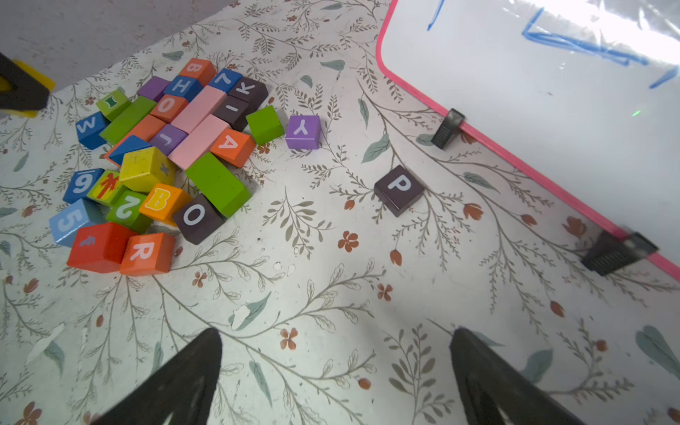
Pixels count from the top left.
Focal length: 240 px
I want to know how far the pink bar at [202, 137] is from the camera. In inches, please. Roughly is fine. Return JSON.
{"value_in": 9}

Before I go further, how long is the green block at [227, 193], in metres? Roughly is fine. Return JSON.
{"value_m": 0.06}

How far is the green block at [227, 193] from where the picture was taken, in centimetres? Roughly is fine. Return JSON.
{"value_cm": 21}

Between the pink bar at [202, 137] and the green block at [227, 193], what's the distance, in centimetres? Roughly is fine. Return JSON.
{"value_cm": 7}

